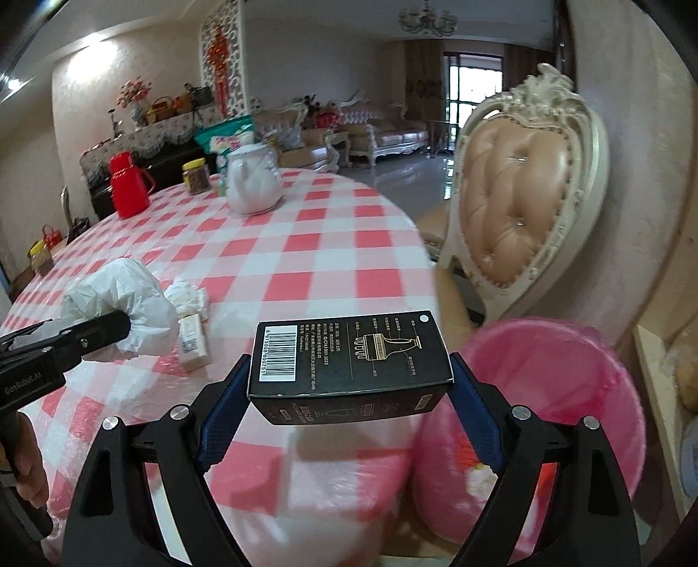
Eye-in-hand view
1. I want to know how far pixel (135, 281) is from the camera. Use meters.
It's roughly 0.133 m from the lens.
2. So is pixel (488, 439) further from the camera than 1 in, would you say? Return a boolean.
true
